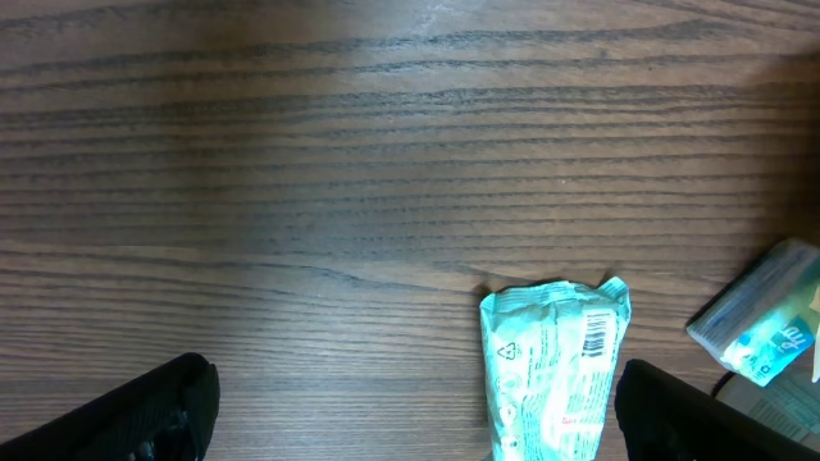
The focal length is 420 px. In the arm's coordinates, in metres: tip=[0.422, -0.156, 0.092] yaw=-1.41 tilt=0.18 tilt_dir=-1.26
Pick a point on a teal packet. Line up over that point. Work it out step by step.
Teal packet: pixel (756, 328)
Where the gripper would land: (370, 216)
Error right in the image ≈ 0.199 m
Error up in the image ≈ -0.066 m
Image right, in the arm's axes = (cos(yaw), sin(yaw)) = (cos(-1.41), sin(-1.41)) = (0.160, -0.987)
Image up, in the arm's axes = (-sin(yaw), cos(yaw)) = (0.987, 0.160)
Move = error right × image right + error up × image up = 0.199 × (0.160, -0.987) + (-0.066) × (0.987, 0.160) = (-0.033, -0.207) m
New position = tip + move = (0.422, -0.156) + (-0.033, -0.207) = (0.389, -0.363) m
Distance to move = √((-0.033)² + (-0.207)²) = 0.210 m
Already lined up (within 0.02 m)? 0.210 ≥ 0.02, so no
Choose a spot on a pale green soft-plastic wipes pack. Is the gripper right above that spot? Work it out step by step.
Pale green soft-plastic wipes pack: pixel (554, 324)
Where the gripper would land: (370, 216)
Error right in the image ≈ 0.086 m
Error up in the image ≈ -0.053 m
Image right, in the arm's axes = (cos(yaw), sin(yaw)) = (cos(-1.41), sin(-1.41)) = (0.160, -0.987)
Image up, in the arm's axes = (-sin(yaw), cos(yaw)) = (0.987, 0.160)
Move = error right × image right + error up × image up = 0.086 × (0.160, -0.987) + (-0.053) × (0.987, 0.160) = (-0.039, -0.093) m
New position = tip + move = (0.422, -0.156) + (-0.039, -0.093) = (0.383, -0.249) m
Distance to move = √((-0.039)² + (-0.093)²) = 0.101 m
Lined up (within 0.02 m)? 0.101 ≥ 0.02, so no
